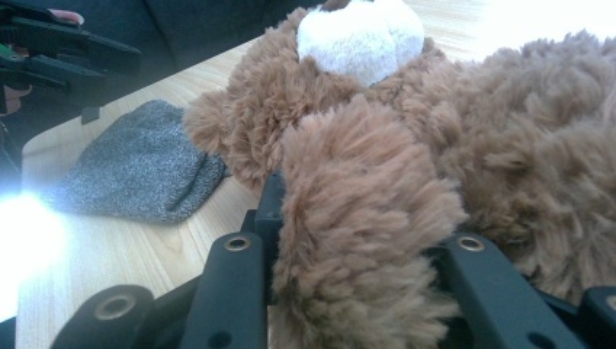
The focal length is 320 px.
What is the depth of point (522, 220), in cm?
8.0
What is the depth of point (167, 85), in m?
0.41
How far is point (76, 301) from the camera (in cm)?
19.1
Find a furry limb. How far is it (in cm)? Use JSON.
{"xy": [356, 240], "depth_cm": 7.1}
